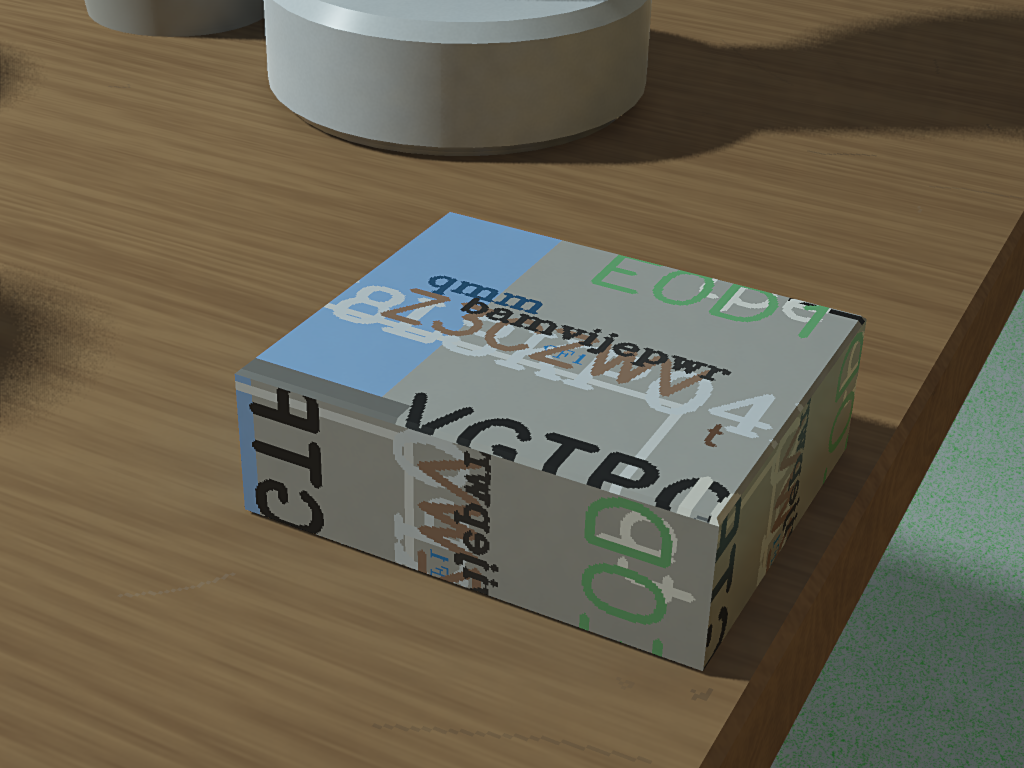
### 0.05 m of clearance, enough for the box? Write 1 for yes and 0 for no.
0

